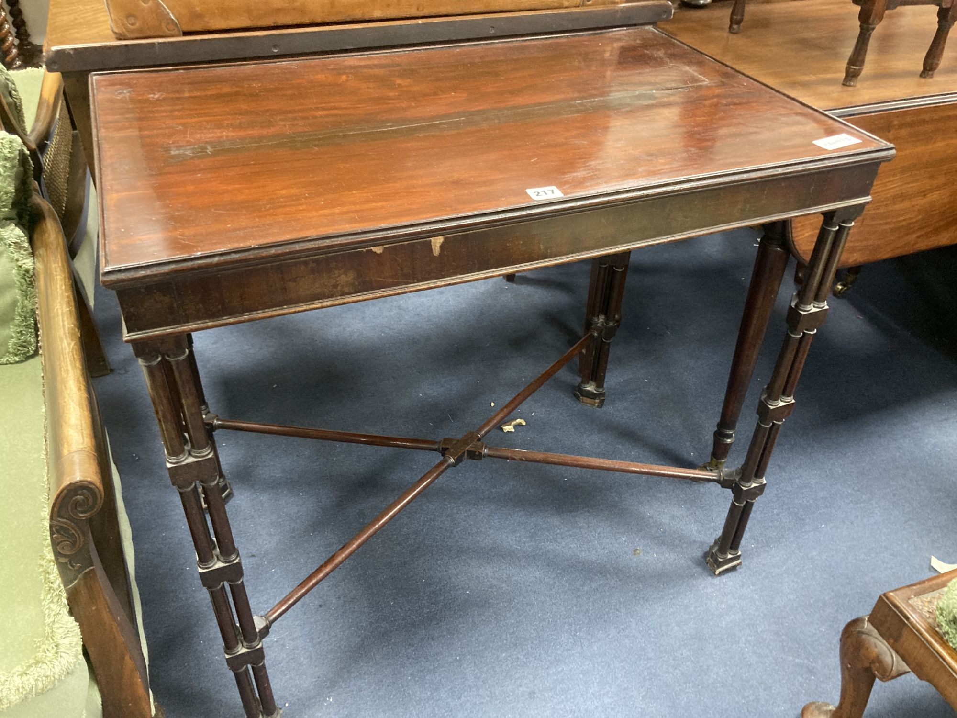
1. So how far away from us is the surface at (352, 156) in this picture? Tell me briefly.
It's about 1155 mm away.
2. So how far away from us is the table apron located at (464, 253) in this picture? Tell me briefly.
It's about 1097 mm away.
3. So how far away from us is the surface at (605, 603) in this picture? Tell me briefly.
It's about 1536 mm away.
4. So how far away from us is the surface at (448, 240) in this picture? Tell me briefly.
It's about 1079 mm away.
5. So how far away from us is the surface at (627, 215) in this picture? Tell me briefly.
It's about 1147 mm away.
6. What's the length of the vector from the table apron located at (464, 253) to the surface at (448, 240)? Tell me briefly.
Best guess: 27 mm.
